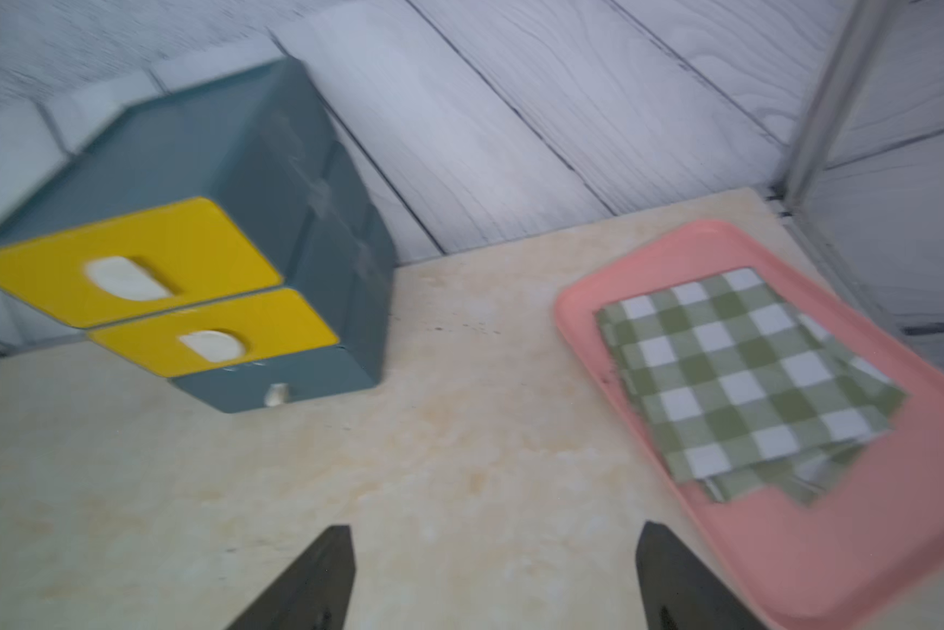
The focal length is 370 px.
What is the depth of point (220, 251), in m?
0.23
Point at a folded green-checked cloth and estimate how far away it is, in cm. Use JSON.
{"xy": [740, 373], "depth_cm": 29.7}
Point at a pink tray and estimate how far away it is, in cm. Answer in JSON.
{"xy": [886, 542], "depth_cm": 22.8}
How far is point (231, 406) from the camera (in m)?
0.37
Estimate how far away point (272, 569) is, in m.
0.30
